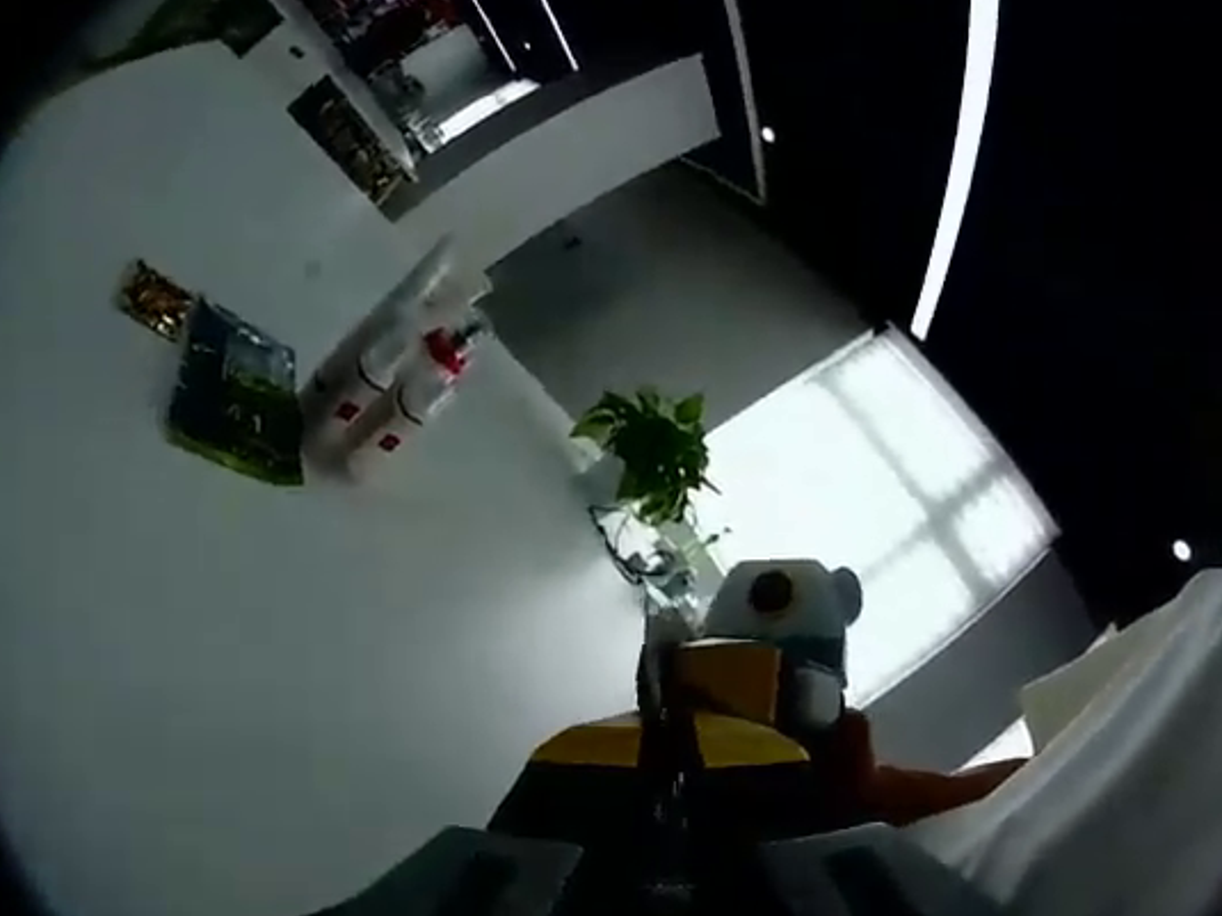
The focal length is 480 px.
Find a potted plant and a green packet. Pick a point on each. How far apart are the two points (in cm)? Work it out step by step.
Potted plant: pixel (649, 432), depth: about 120.1 cm
Green packet: pixel (259, 410), depth: about 24.6 cm
Gap across the image: about 26.1 cm
Depth gap = 120.1 - 24.6 = 95.5 cm
Total distance = sqrt(gap across the image^2 + depth gap^2) = sqrt(26.1^2 + 95.5^2) = 99.0 cm
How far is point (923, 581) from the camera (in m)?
2.292
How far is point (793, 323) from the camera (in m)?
2.831
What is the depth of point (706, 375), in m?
2.823
